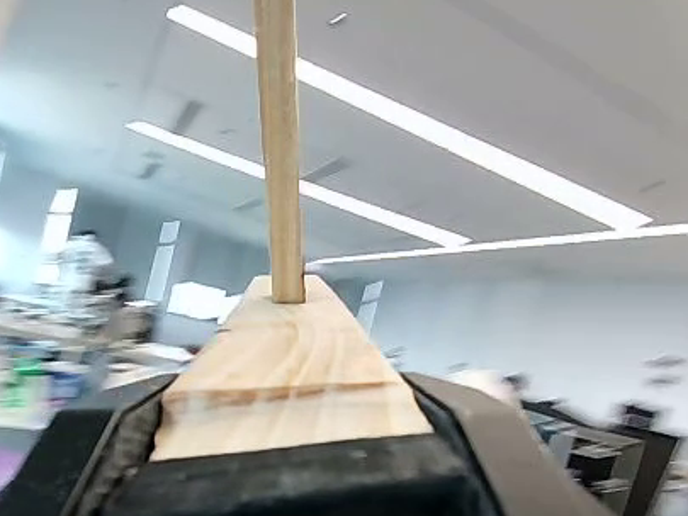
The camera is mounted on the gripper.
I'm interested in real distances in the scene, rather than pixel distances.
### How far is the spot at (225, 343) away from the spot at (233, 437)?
That's roughly 3.2 centimetres.

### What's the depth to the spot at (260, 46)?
Around 10.0 centimetres.

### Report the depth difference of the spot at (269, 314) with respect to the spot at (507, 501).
Around 5.2 centimetres deeper.

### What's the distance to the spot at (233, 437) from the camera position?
Its depth is about 6.5 centimetres.

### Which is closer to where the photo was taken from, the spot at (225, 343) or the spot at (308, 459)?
It's the spot at (308, 459).

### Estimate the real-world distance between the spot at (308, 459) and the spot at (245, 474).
Approximately 0.8 centimetres.

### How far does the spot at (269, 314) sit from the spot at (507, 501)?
Just about 6.4 centimetres.

